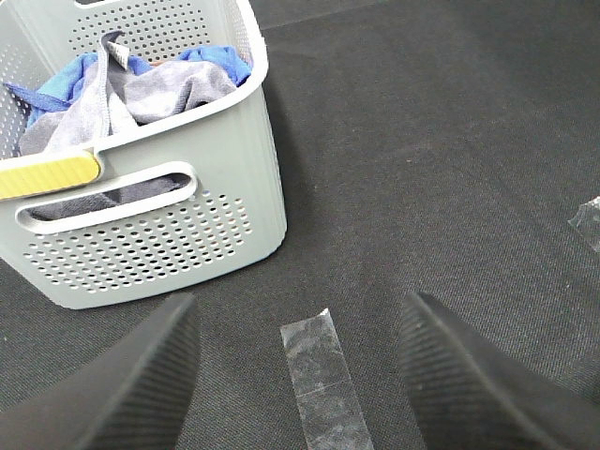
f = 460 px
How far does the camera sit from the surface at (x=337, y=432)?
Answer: 0.337 meters
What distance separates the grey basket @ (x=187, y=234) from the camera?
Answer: 0.372 meters
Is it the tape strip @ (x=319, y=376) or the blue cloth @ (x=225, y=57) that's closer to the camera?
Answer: The tape strip
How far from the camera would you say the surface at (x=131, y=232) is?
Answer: 0.353 meters
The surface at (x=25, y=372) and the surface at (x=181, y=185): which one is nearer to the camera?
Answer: The surface at (x=181, y=185)
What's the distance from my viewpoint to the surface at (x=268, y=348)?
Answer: 0.386 meters
